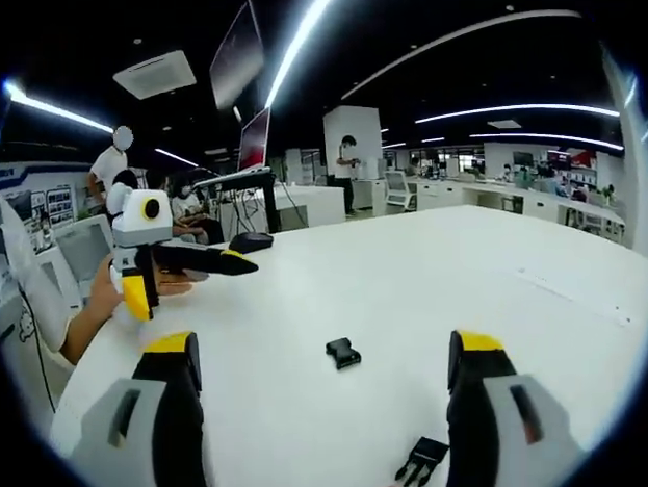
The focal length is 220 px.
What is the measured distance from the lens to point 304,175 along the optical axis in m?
5.432

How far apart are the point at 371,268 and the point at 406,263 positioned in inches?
2.31

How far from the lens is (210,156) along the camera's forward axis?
5057 millimetres

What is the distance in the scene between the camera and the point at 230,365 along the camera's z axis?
16.0 centimetres

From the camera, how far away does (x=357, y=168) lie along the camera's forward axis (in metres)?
4.472

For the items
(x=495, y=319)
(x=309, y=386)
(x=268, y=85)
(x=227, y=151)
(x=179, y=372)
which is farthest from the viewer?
(x=227, y=151)

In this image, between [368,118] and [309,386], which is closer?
[309,386]

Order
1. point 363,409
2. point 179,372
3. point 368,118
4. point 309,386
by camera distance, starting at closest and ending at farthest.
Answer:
point 179,372 < point 363,409 < point 309,386 < point 368,118

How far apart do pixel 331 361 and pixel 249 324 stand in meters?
0.105

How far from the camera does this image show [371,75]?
295.7 centimetres

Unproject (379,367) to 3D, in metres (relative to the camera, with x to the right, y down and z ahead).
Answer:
(0.045, 0.101, 0.153)

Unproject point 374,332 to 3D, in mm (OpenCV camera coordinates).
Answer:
(49, 86, 195)

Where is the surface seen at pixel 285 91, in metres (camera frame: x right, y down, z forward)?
(-0.744, -2.929, 3.424)

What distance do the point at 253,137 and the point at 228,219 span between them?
976 millimetres

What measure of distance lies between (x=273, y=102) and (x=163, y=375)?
4935 millimetres

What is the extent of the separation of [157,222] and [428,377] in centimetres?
31.9

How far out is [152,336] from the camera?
0.176m

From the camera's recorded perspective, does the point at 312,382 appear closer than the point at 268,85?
Yes

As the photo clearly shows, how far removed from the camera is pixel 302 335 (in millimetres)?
203

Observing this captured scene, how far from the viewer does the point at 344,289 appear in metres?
0.280

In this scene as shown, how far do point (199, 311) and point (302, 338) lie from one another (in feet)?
0.474

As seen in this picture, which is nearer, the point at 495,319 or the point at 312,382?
the point at 312,382

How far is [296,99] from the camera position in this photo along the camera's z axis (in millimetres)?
3844
